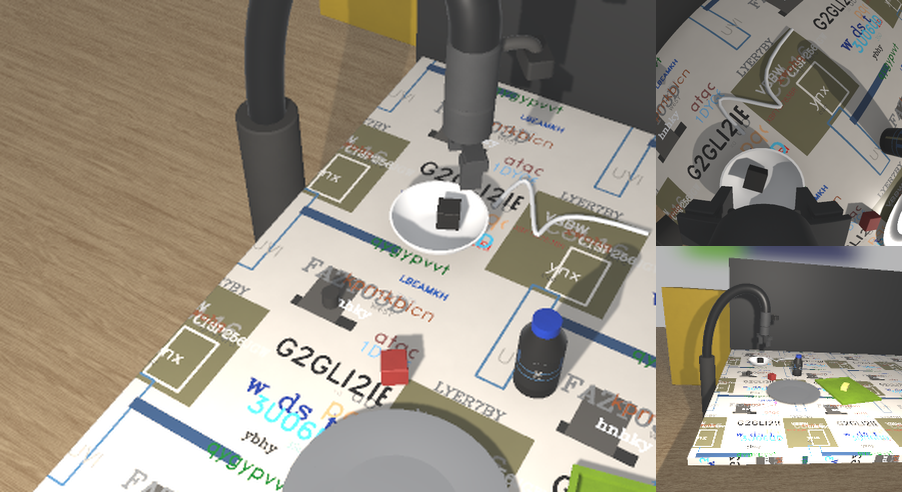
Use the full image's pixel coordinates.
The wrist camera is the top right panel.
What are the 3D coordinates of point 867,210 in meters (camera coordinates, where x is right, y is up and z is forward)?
(0.176, -0.169, 0.262)

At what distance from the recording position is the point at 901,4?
0.276 metres

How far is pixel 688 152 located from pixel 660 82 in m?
0.138

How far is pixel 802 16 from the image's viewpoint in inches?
10.08

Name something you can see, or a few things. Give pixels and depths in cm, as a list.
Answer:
- cube (755, 178): 21.3 cm
- bowl (776, 182): 24.7 cm

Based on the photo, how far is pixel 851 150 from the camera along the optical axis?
259 millimetres

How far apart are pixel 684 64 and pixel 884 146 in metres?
0.376

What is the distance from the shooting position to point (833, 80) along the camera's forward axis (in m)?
0.258

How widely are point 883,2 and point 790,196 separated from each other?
470 mm

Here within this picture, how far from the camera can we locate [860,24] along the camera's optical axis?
0.867 feet

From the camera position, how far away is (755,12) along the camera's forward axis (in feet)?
0.822

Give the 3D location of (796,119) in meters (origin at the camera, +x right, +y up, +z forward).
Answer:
(0.026, 0.006, 0.253)

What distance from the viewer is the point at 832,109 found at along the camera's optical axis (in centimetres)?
25.7

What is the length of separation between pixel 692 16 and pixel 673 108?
0.185 m

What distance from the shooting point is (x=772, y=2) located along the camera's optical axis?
0.829ft
